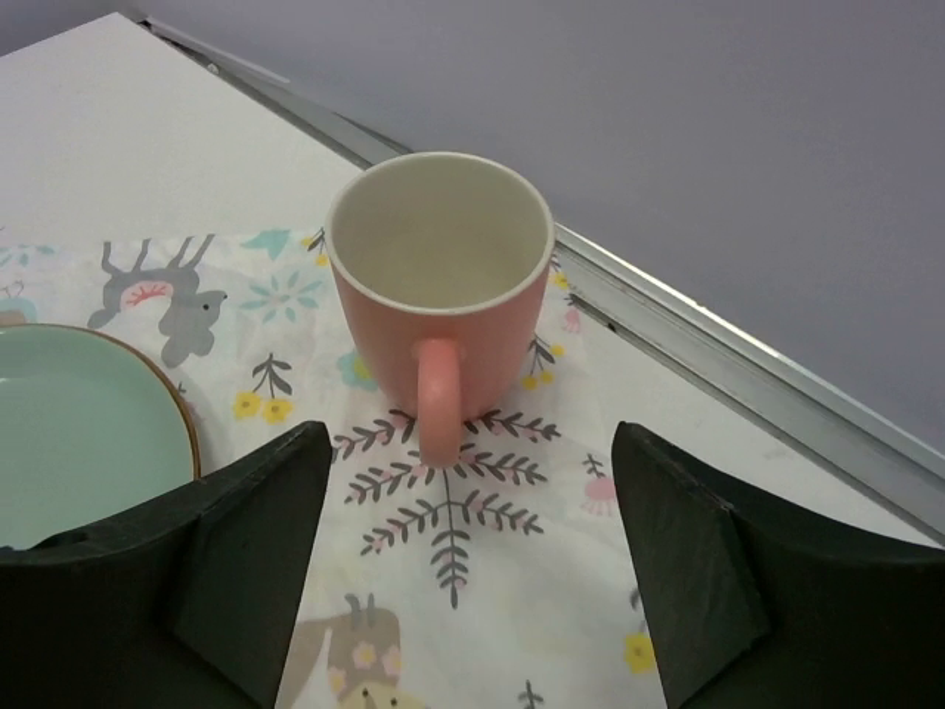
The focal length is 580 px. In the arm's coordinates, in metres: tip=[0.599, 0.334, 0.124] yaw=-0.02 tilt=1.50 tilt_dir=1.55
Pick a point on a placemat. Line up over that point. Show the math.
Placemat: at (470, 584)
Going straight down, the gripper lands at: (457, 564)
Error right in the image ~ 0.005 m
Error up in the image ~ -0.008 m
Image right, in the arm's axes = (cos(yaw), sin(yaw)) = (cos(-0.02), sin(-0.02)) = (1.000, -0.020)
Image up, in the arm's axes = (-sin(yaw), cos(yaw)) = (0.020, 1.000)
Move = error right * image right + error up * image up = 0.005 * (1.000, -0.020) + (-0.008) * (0.020, 1.000) = (0.005, -0.008) m
New position = tip + move = (0.599, 0.334) + (0.005, -0.008) = (0.604, 0.326) m
Distance to move = sqrt(0.005**2 + (-0.008)**2) = 0.009 m
Lined up before moving (within 0.02 m)? 0.009 < 0.02, so yes
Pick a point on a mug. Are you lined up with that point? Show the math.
Mug: at (440, 237)
Going straight down, the gripper lands at: (457, 564)
Error right in the image ~ -0.010 m
Error up in the image ~ 0.110 m
Image right, in the arm's axes = (cos(yaw), sin(yaw)) = (cos(-0.02), sin(-0.02)) = (1.000, -0.020)
Image up, in the arm's axes = (-sin(yaw), cos(yaw)) = (0.020, 1.000)
Move = error right * image right + error up * image up = -0.010 * (1.000, -0.020) + 0.110 * (0.020, 1.000) = (-0.008, 0.110) m
New position = tip + move = (0.599, 0.334) + (-0.008, 0.110) = (0.591, 0.444) m
Distance to move = sqrt((-0.008)**2 + 0.110**2) = 0.110 m
Lined up (within 0.02 m)? 0.110 >= 0.02, so no
